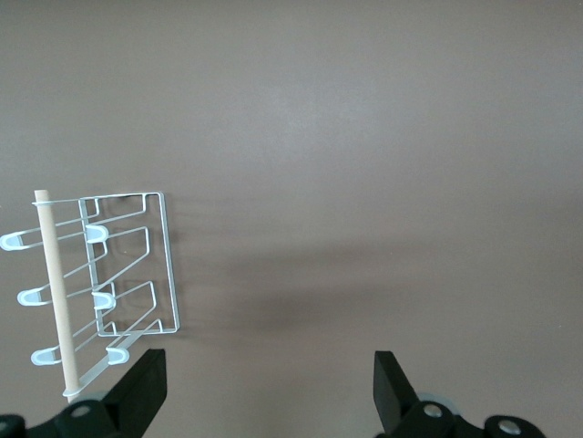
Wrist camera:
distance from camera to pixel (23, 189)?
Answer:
556 mm
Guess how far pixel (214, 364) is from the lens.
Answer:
585 mm
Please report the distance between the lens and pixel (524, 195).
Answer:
525 mm
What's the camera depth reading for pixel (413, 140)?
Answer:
521 mm
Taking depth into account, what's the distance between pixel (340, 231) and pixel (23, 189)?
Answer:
506 mm
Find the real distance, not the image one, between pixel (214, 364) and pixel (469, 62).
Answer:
609 mm
